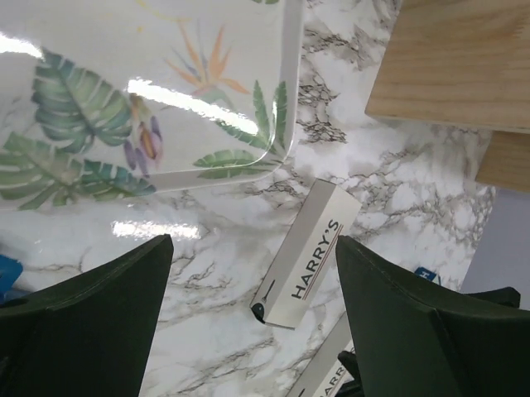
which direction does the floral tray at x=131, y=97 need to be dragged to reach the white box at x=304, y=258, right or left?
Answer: Right.
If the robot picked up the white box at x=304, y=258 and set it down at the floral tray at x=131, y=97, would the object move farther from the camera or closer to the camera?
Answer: Closer.
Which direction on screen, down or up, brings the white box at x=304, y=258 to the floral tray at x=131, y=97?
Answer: Up.
